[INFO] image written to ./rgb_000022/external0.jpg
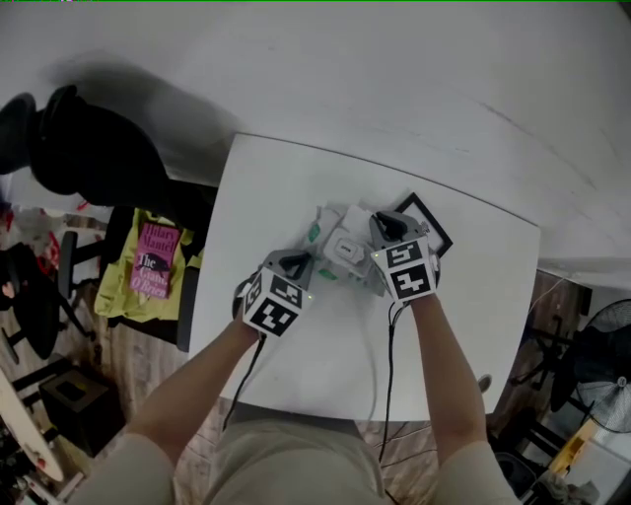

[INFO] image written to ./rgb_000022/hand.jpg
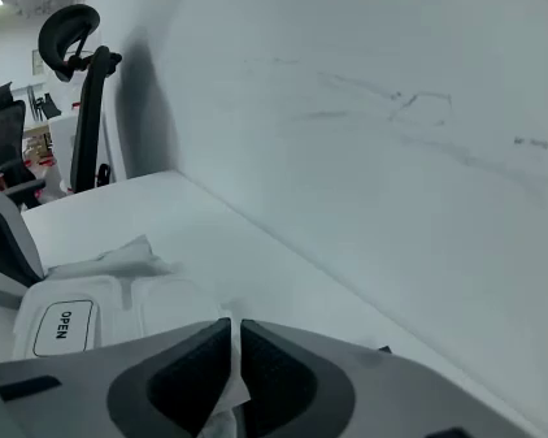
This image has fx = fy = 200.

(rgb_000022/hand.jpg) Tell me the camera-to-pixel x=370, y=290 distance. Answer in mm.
181 mm
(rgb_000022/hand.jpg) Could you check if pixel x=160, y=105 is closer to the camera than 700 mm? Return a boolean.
true
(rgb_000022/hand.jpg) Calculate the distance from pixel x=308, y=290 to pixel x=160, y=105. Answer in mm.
426 mm
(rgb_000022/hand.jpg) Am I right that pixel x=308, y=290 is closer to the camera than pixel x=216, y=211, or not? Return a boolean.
true
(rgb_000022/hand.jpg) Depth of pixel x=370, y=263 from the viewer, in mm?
175 mm
